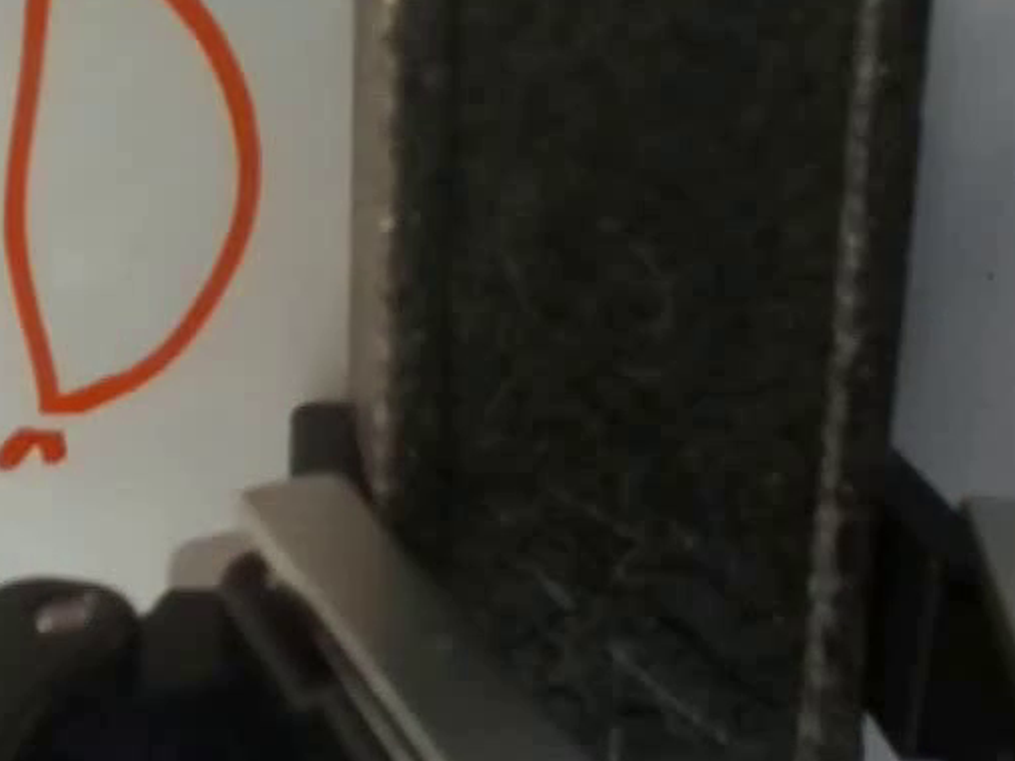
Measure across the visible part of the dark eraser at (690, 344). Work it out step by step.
Real span ≈ 4.9 cm
Edge pixels: (353, 334), (895, 351)
Apparent span = √((895 − 353)² + (351 − 334)²) = 542 px
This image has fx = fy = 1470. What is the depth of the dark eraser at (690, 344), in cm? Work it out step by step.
Distance from the camera = focal length × real span / apparent span = 1470 × 4.9 / 542 = 13.3 cm
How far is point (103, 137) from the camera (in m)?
0.156
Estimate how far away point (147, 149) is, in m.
0.157
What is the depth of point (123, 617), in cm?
11.4
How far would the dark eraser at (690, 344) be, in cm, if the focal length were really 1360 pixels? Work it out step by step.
Distance from the camera = focal length × real span / apparent span = 1360 × 4.9 / 542 = 12.3 cm
